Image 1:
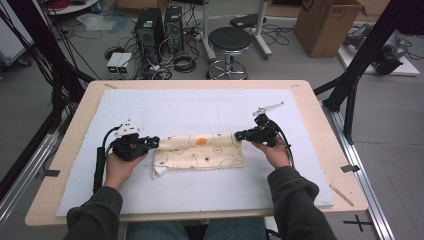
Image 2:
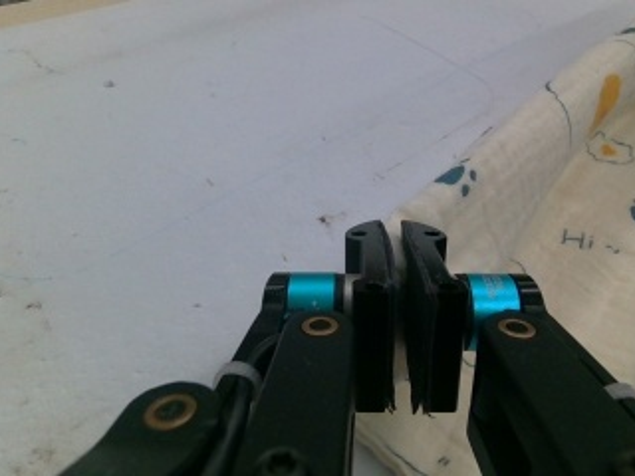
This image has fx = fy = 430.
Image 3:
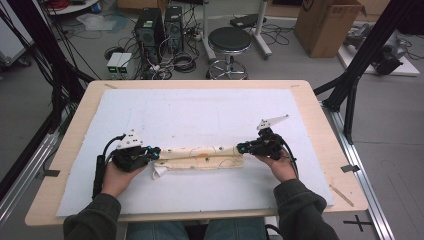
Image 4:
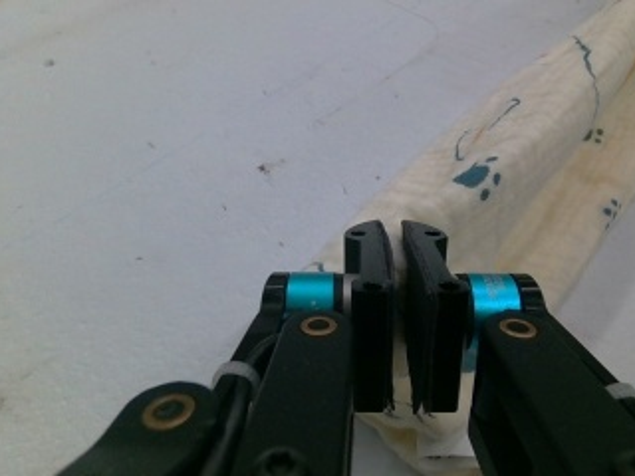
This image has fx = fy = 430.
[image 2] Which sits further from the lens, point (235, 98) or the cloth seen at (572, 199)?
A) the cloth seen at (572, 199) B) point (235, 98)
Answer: B
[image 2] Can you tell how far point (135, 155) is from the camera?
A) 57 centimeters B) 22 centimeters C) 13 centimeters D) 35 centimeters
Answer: B
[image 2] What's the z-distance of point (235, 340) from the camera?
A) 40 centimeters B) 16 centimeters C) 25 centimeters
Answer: B
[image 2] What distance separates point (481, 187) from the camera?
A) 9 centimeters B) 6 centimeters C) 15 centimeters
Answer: C
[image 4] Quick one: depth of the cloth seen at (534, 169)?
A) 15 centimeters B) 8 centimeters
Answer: A
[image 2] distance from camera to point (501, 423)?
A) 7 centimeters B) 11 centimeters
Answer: A
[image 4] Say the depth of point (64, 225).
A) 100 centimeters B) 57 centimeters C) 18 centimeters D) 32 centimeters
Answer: C
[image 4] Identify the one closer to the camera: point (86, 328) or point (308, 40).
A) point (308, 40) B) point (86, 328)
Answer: B
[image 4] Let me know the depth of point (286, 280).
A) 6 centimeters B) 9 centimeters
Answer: B
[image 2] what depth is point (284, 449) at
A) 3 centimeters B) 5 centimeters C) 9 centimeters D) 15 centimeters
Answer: B
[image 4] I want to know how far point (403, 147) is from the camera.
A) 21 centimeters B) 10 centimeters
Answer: A
